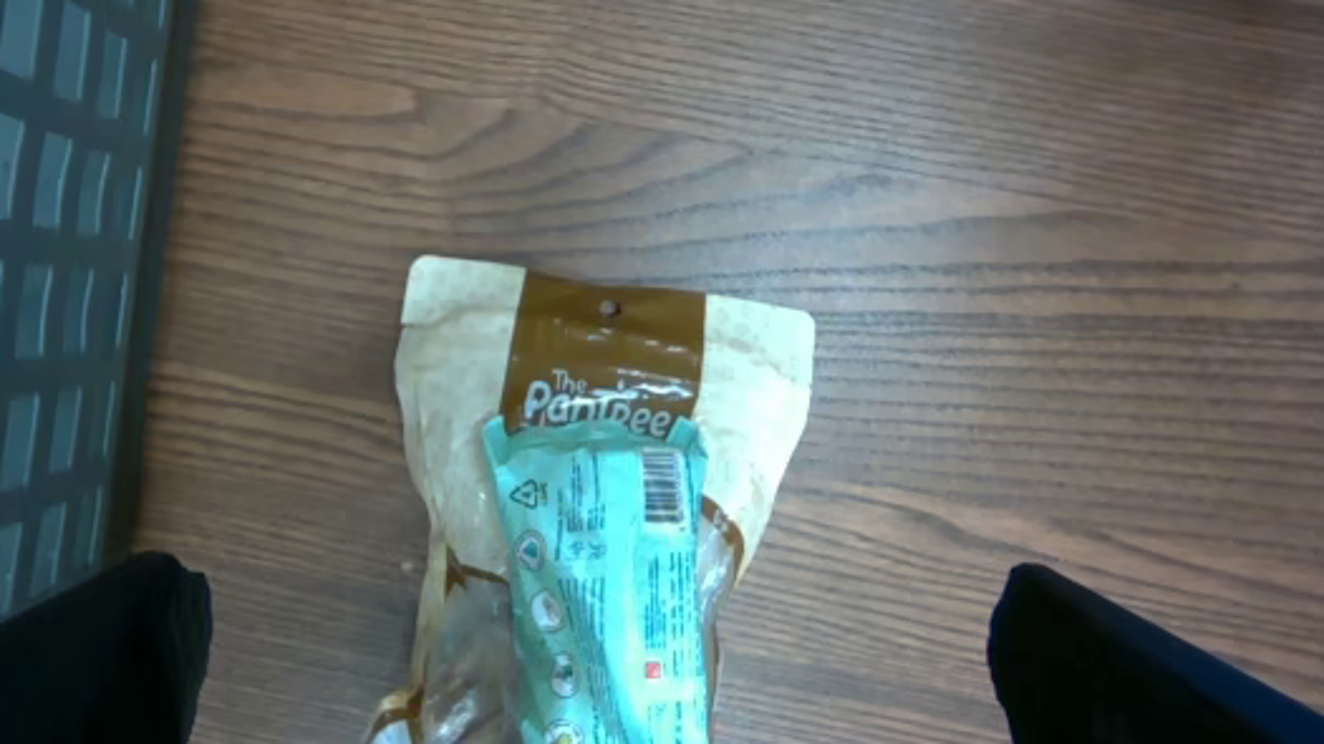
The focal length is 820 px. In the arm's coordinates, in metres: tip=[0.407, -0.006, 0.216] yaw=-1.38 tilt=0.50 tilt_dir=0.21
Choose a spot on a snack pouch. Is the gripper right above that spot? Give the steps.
Snack pouch: at (619, 374)
Going straight down, the gripper lands at: (590, 434)
Gap right in the picture ~ 0.010 m
Gap up in the picture ~ 0.019 m
Picture right, in the arm's axes = (cos(yaw), sin(yaw)) = (cos(-1.38), sin(-1.38)) = (0.190, -0.982)
Picture up, in the arm's axes = (-sin(yaw), cos(yaw)) = (0.982, 0.190)
Move = gap right * picture right + gap up * picture up = 0.010 * (0.190, -0.982) + 0.019 * (0.982, 0.190) = (0.021, -0.006) m
Target = tip + move = (0.407, -0.006) + (0.021, -0.006) = (0.428, -0.012) m
Length of the move = sqrt(0.021**2 + (-0.006)**2) = 0.022 m
Lined up (within 0.02 m)? 0.022 >= 0.02, so no
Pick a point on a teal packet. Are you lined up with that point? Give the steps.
Teal packet: at (596, 482)
Going straight down, the gripper lands at: (590, 434)
Gap right in the picture ~ 0.002 m
Gap up in the picture ~ -0.015 m
Picture right, in the arm's axes = (cos(yaw), sin(yaw)) = (cos(-1.38), sin(-1.38)) = (0.190, -0.982)
Picture up, in the arm's axes = (-sin(yaw), cos(yaw)) = (0.982, 0.190)
Move = gap right * picture right + gap up * picture up = 0.002 * (0.190, -0.982) + (-0.015) * (0.982, 0.190) = (-0.014, -0.005) m
Target = tip + move = (0.407, -0.006) + (-0.014, -0.005) = (0.393, -0.011) m
Length of the move = sqrt((-0.014)**2 + (-0.005)**2) = 0.015 m
Lined up (within 0.02 m)? 0.015 < 0.02, so yes
